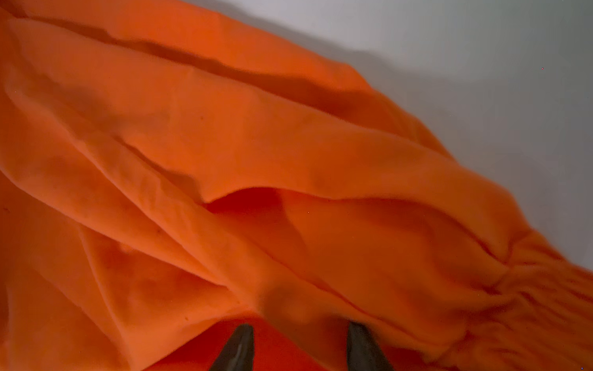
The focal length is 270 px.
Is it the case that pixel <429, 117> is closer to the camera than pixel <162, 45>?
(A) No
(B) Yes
(B) Yes
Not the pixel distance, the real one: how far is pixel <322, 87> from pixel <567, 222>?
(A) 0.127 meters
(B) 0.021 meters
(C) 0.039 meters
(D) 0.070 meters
(A) 0.127 meters
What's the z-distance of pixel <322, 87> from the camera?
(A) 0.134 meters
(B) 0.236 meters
(A) 0.134 meters
